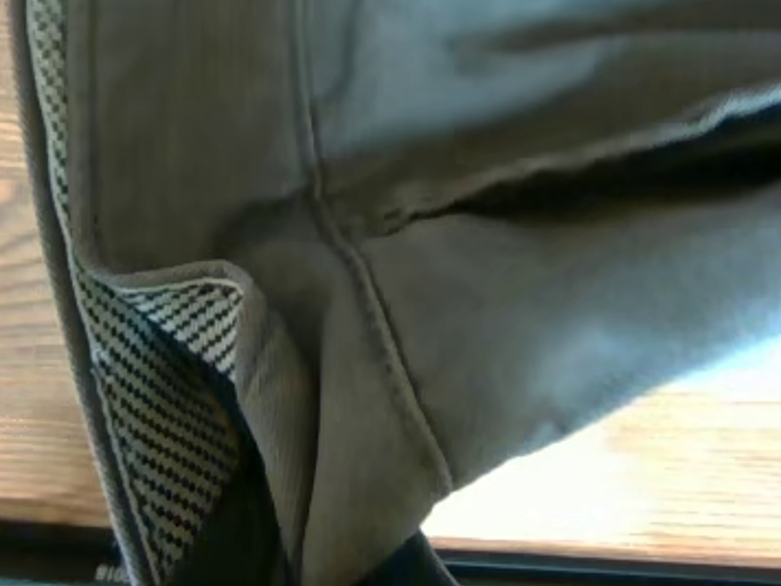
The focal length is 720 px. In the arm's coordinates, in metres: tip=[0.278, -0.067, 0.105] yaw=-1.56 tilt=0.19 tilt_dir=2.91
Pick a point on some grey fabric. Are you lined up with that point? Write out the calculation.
Grey fabric: pixel (529, 115)
Spot straight below the gripper: (334, 78)
Offset right in the picture ≈ 0.052 m
Offset up in the picture ≈ -0.009 m
Picture right, in the arm's axes = (cos(yaw), sin(yaw)) = (cos(-1.56), sin(-1.56)) = (0.011, -1.000)
Picture up, in the arm's axes = (-sin(yaw), cos(yaw)) = (1.000, 0.011)
Move = offset right × picture right + offset up × picture up = 0.052 × (0.011, -1.000) + (-0.009) × (1.000, 0.011) = (-0.008, -0.052) m
New position = tip + move = (0.278, -0.067) + (-0.008, -0.052) = (0.270, -0.119) m
Length of the move = √((-0.008)² + (-0.052)²) = 0.053 m
Lined up (within 0.02 m)? 0.053 ≥ 0.02, so no
